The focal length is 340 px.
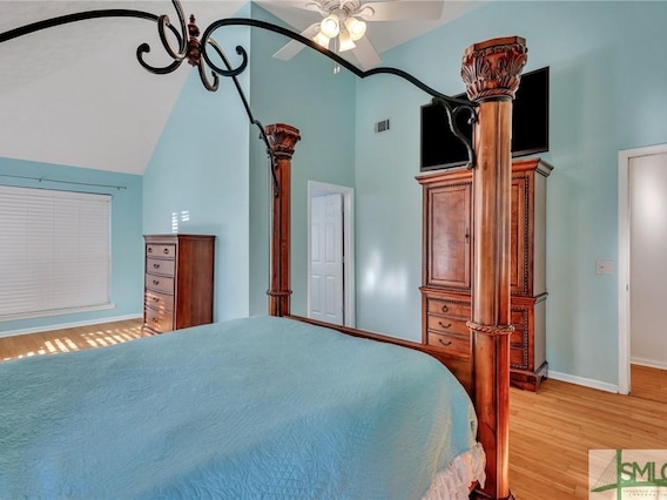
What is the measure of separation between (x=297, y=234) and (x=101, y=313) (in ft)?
12.1

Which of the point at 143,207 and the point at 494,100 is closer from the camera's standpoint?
the point at 494,100

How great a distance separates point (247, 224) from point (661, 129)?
11.9 ft

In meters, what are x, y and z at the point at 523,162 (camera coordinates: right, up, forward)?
(1.60, 0.74, 2.90)

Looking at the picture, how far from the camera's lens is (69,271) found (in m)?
5.07

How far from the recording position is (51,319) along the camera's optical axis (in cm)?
494

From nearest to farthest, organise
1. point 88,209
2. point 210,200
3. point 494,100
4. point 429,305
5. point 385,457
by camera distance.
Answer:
point 385,457, point 494,100, point 429,305, point 210,200, point 88,209

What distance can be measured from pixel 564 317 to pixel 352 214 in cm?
262

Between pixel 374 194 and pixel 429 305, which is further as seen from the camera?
pixel 374 194

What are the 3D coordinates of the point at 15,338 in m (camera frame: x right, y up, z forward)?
(-4.17, -1.16, 4.51)

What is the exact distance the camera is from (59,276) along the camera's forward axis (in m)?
4.97

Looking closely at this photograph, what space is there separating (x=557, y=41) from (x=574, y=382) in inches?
123

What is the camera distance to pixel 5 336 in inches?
180

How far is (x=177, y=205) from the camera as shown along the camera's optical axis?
186 inches

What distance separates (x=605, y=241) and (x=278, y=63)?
364cm

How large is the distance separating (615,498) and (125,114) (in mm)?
6203

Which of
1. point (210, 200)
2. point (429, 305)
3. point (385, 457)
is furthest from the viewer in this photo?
point (210, 200)

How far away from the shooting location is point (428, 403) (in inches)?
43.7

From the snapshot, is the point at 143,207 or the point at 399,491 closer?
the point at 399,491

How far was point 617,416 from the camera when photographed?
2.51 metres

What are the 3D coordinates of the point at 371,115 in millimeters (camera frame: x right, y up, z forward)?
(503, 1771, 4523)

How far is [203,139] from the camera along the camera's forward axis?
13.9 feet

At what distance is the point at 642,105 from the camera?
9.15ft
